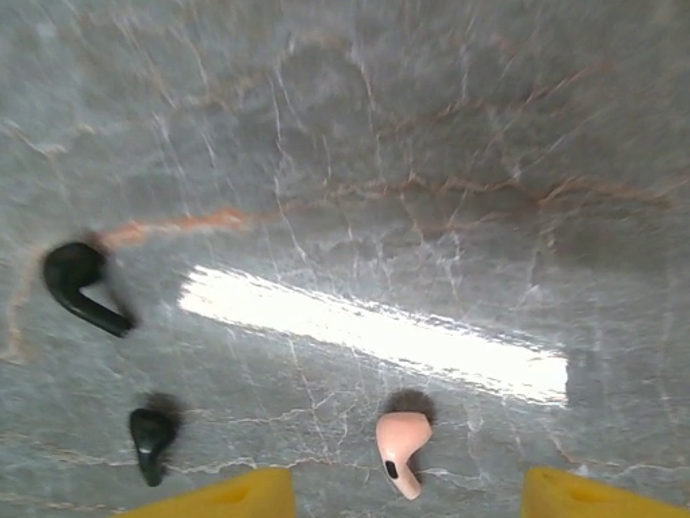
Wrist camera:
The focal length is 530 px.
how far up or down should you move the gripper, in its own frame, to line up on the black earbud at column 74, row 266? [centimeters]
1.2 cm up
Fingertips: closer than 10 cm to the pink earbud at column 404, row 432?
yes
Is the gripper to the left of the black earbud at column 74, row 266 in the image?
no
Estimate the distance between the camera and the black earbud at column 74, row 266. [centimeters]
about 15.5 cm
